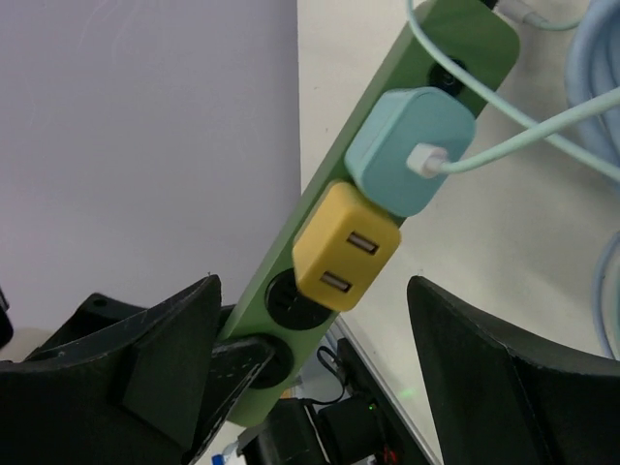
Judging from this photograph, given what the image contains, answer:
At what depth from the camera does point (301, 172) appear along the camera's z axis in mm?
514

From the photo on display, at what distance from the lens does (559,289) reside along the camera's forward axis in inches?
7.56

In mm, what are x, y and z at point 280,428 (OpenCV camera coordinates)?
(-36, 185, 369)

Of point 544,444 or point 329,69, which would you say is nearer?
point 544,444

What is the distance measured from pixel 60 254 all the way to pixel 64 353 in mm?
499

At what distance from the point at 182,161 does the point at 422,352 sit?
43.8 cm

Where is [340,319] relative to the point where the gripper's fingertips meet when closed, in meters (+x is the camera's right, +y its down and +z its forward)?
(0.031, 0.087, 0.349)

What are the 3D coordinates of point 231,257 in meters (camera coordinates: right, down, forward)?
(-0.135, 0.029, 0.592)

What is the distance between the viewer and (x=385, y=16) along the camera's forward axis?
27.0 cm

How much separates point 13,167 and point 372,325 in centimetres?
43.5

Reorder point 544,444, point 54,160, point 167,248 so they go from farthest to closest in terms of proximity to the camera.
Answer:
point 167,248 → point 54,160 → point 544,444

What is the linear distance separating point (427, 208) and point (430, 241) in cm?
2.5

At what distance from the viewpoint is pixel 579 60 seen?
0.129m

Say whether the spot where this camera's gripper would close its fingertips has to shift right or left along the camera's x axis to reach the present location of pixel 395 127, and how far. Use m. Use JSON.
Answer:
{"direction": "right", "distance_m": 0.026}

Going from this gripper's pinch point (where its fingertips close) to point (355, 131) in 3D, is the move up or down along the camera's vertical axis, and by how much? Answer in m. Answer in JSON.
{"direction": "up", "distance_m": 0.061}

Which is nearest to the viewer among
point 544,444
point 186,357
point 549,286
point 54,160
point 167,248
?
point 544,444

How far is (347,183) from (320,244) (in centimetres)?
2.9

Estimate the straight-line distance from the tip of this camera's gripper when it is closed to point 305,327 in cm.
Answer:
5.8

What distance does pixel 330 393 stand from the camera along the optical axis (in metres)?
0.513

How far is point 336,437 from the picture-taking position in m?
0.383

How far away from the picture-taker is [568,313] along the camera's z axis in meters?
0.190

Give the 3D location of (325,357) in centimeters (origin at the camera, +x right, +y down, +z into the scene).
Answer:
(1.1, 15.6, 49.8)

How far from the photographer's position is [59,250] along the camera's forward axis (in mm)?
484

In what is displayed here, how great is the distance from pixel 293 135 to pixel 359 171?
411 mm

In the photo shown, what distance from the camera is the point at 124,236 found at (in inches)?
20.06

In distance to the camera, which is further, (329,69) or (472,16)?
(329,69)

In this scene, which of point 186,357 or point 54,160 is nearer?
point 186,357
